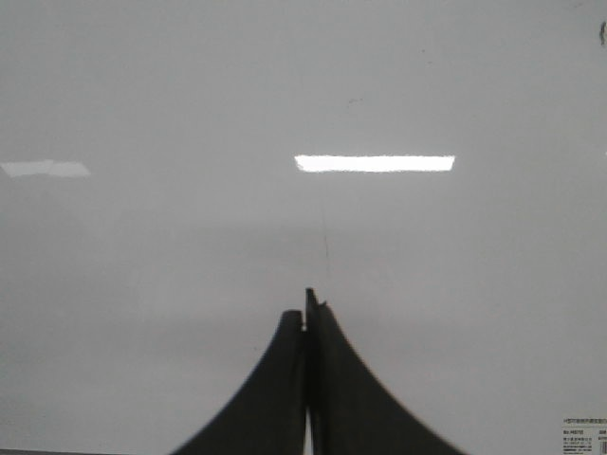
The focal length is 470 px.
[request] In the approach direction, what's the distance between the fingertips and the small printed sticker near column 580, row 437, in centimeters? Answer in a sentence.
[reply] Along the tool axis, the small printed sticker near column 580, row 437 sits beyond the tool tip by 14.8 centimeters.
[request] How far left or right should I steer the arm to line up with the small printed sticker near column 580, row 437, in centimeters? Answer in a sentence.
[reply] The sideways correction needed to align the end effector with the small printed sticker near column 580, row 437 is 18.5 centimeters right.
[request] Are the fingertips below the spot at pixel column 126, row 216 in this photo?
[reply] Yes.
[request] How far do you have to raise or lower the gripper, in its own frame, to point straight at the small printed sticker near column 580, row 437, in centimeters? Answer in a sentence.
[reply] For the arm to point straight at the small printed sticker near column 580, row 437, its up/down shift in the gripper's own frame is 18.0 centimeters down.
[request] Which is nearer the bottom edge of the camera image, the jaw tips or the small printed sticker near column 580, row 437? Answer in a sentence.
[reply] The small printed sticker near column 580, row 437 is nearer the bottom of the camera image than the jaw tips.
